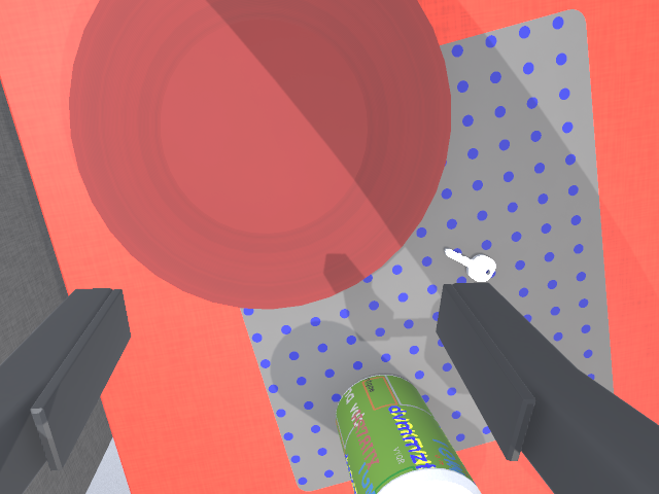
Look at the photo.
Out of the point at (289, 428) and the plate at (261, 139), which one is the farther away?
the point at (289, 428)
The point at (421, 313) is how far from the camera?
~35.1 cm
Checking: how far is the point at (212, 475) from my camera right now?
~36.0 cm
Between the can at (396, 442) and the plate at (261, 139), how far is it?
~21.7 cm
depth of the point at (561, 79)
~32.1 cm
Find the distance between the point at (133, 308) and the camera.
~31.3 cm
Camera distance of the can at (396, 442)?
~28.1 cm
